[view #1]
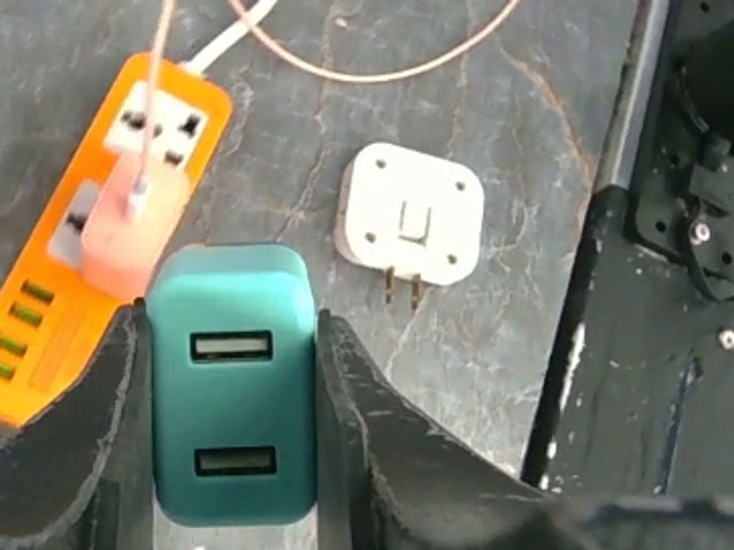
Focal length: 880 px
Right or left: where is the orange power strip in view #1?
left
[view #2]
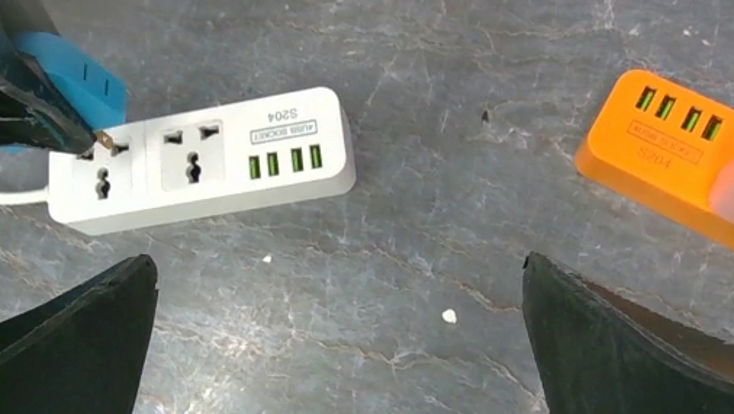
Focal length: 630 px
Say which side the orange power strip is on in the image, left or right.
right
